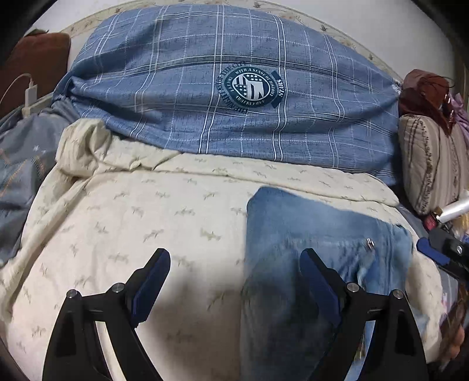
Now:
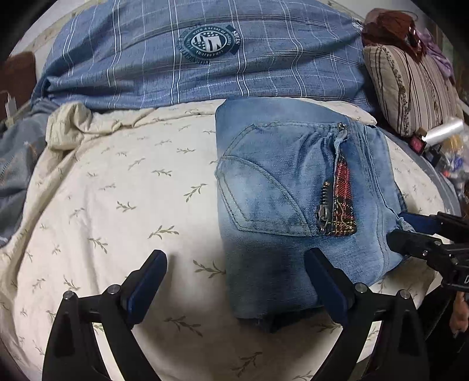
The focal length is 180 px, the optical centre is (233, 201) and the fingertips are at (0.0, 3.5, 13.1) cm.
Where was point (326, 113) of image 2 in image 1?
[358, 221]
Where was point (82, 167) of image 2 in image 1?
[91, 210]
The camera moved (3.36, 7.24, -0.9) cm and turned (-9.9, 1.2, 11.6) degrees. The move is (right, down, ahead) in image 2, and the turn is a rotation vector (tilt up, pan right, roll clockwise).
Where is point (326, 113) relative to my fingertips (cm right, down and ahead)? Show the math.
Match in image 1: (358, 221)
Lens distortion: too large to triangulate
Estimated depth ≈ 16.5 cm
Right of the camera ≈ 10.3 cm
Down from the camera ≈ -9.9 cm
From the fingertips = (right, down, depth) - fingertips = (10.3, -9.9, 16.5) - (0.0, 3.5, 13.1) = (10.3, -13.4, 3.4) cm
Would closing now pinch that exact spot? no
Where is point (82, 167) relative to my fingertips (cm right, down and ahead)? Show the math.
Match in image 1: (91, 210)
Lens distortion: too large to triangulate
Estimated depth ≈ 20.3 cm
Right of the camera ≈ -23.6 cm
Down from the camera ≈ -5.3 cm
From the fingertips = (right, down, depth) - fingertips = (-23.6, -5.3, 20.3) - (0.0, 3.5, 13.1) = (-23.6, -8.8, 7.2) cm
Would closing now pinch that exact spot? no
